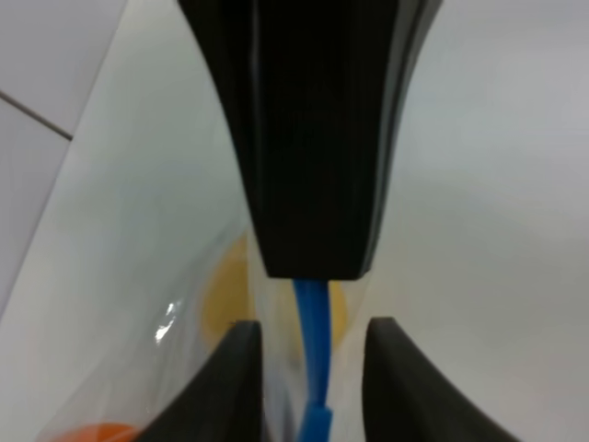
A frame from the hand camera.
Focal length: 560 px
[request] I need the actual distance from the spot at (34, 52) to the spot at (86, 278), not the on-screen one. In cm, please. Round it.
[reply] 20
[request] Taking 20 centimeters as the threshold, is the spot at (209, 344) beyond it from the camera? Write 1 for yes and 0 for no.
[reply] 1
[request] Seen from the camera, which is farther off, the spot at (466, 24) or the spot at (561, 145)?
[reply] spot at (466, 24)
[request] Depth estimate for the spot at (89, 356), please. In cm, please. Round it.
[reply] 38
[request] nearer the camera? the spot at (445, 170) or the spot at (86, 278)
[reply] spot at (445, 170)
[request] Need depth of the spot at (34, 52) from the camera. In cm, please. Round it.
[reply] 46
